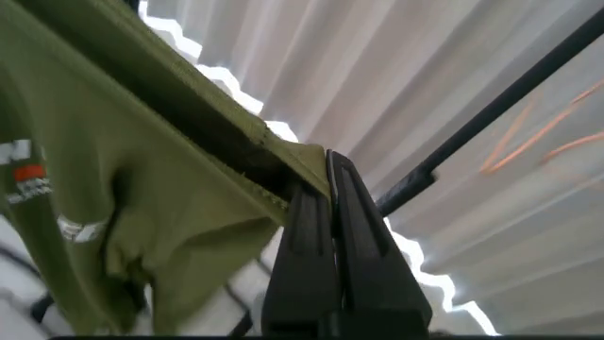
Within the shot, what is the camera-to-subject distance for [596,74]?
0.796m

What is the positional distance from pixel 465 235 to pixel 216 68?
54.16 inches

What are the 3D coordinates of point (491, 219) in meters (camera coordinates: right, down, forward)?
(0.710, 0.181, 1.119)

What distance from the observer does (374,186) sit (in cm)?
128.4

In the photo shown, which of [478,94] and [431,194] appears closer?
[478,94]

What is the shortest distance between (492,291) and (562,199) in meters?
0.509

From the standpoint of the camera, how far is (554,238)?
1.046 m

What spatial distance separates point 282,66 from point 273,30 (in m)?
0.148

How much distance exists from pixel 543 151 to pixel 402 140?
43.6 cm

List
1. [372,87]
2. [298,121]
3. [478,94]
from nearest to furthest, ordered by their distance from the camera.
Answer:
1. [478,94]
2. [372,87]
3. [298,121]

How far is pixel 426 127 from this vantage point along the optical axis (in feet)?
3.565

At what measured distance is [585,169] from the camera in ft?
2.979

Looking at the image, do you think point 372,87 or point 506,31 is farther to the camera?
point 372,87

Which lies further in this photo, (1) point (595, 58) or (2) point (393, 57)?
(2) point (393, 57)

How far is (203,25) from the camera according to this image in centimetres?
143.1

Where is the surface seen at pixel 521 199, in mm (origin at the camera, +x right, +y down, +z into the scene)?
(764, 100, 1038)

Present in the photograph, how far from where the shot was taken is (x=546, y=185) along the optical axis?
38.58 inches

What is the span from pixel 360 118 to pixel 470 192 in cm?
49.7

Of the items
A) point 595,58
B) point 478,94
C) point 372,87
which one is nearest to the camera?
point 595,58

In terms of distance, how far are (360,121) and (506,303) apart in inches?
38.63

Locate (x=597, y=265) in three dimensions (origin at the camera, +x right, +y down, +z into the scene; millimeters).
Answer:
(1008, 322, 1016)

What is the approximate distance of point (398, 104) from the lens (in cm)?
110.4

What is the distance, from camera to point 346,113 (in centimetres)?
125.6
